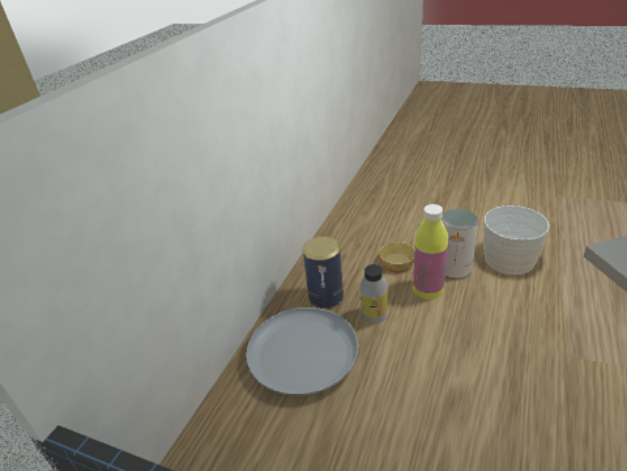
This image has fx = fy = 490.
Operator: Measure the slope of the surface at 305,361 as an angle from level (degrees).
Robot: 0°
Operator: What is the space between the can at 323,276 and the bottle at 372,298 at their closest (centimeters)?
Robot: 4.4 centimetres
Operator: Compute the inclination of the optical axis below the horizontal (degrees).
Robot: 35°
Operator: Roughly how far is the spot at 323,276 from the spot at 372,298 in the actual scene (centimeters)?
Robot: 9.4 centimetres
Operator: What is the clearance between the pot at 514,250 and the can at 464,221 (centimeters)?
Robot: 2.3 centimetres
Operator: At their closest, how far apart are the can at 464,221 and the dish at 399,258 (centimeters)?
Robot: 4.3 centimetres
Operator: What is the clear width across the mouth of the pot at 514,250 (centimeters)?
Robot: 11.1 centimetres
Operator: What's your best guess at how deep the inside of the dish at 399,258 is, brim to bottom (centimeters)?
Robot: 2.4 centimetres
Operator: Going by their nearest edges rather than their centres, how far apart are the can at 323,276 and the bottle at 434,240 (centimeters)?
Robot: 13.2 centimetres
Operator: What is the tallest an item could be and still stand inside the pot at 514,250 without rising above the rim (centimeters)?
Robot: 8.8 centimetres
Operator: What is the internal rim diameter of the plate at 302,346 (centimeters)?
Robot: 18.1 centimetres
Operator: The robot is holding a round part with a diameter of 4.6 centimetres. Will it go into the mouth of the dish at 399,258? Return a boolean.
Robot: true
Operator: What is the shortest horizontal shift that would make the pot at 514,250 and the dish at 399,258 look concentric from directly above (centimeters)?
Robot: 22.0 centimetres
